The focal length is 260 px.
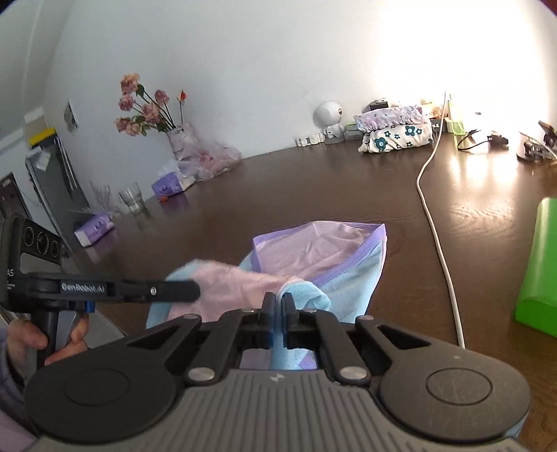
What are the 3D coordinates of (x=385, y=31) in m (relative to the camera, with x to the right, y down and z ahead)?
(0.306, -0.591, 0.535)

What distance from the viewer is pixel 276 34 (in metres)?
0.687

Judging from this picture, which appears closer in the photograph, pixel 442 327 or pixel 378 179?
pixel 442 327

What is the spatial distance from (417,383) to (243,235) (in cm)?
36.8

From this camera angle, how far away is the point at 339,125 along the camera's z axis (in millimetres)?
753

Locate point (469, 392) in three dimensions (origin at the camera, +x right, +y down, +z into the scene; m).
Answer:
(0.043, 0.035, 0.038)

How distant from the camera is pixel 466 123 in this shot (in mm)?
480

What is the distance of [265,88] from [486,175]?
2.561 ft

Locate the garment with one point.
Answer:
(324, 257)

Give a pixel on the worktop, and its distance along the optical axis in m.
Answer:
[313, 188], 0.474 m

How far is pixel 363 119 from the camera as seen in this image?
520mm

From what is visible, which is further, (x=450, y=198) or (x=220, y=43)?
(x=220, y=43)

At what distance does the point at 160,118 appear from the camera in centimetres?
96.7

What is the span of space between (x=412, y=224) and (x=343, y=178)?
21.8 centimetres

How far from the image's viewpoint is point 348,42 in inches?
24.02

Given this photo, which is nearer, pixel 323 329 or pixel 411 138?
pixel 323 329

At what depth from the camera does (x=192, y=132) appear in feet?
3.492

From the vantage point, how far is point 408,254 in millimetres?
236

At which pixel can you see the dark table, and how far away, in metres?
[487, 188], 0.275 metres
